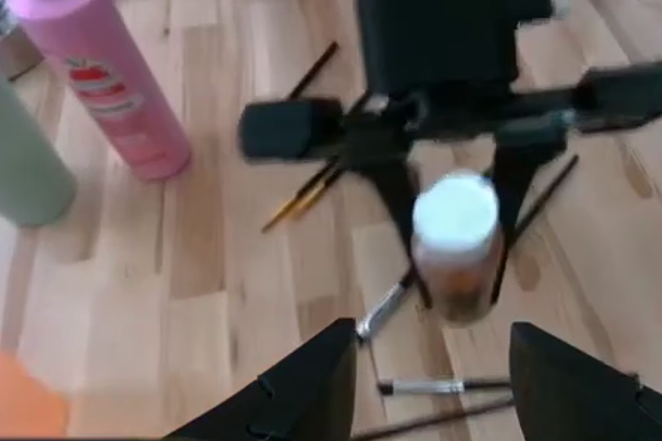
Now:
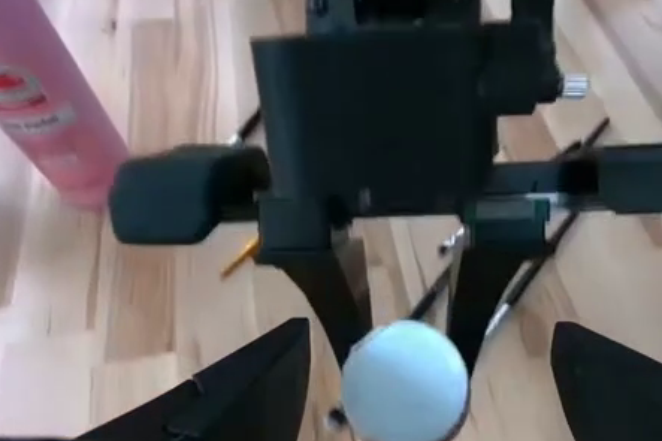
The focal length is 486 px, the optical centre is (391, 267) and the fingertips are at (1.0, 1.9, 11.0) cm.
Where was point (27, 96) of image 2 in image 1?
[111, 85]
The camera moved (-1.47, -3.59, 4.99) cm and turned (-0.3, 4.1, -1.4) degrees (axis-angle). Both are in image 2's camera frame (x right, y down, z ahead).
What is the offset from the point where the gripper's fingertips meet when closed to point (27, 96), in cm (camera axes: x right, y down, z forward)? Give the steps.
In image 1: (111, 85)
Lens distortion: small
Without the rotation = (111, 85) rotated by (0.3, -4.1, 1.4) degrees = (67, 66)
Disparity in x = 67 - 27 = 40 px
Pixels from centre = 67 - 391 = -324 px
Depth = (focal length * move right - pixels from centre * move ahead) / disparity = (486 * (-1.47) - (-324) * 4.99) / 40 = (-714.42 - (-1616.76)) / 40 = 902.34 / 40 = 22.6 cm
Right of the camera ≈ -17.2 cm
Down from the camera ≈ -8.1 cm
From the fingertips = (right, down, depth) - fingertips = (-17.2, -8.1, 22.6) - (1.0, 1.9, 11.0) = (-18.2, -10.0, 11.6) cm
Would closing now pinch that exact spot? no
